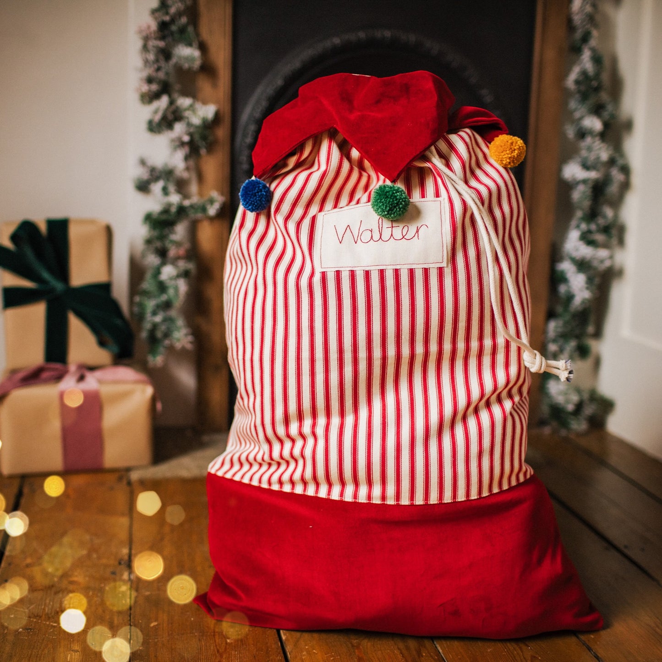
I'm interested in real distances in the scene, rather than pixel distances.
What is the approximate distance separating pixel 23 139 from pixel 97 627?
3.54ft

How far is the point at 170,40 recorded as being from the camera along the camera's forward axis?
4.61 ft

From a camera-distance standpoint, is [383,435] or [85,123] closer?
[383,435]

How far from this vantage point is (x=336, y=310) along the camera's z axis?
32.3 inches

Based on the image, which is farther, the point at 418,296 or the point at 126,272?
the point at 126,272

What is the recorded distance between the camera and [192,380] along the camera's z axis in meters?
1.61

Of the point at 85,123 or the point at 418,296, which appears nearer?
the point at 418,296

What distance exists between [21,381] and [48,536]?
0.37 metres

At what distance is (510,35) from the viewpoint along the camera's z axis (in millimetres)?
1533

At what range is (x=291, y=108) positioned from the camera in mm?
898

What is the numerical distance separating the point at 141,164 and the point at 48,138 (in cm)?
22

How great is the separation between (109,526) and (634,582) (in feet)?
2.87

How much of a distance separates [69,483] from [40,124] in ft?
2.60

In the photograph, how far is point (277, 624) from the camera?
0.87m

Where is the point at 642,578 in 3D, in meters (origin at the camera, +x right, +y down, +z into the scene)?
(0.49, 0.39, 1.02)

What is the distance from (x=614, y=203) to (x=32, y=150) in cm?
142

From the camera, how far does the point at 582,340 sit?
1.67 m

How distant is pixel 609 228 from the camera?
1.62 m

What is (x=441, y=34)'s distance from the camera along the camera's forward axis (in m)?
1.50

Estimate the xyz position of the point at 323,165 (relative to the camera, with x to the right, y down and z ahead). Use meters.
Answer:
(-0.01, -0.22, 0.85)

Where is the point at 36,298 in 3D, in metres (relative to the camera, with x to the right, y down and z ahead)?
(-0.63, -0.07, 1.40)
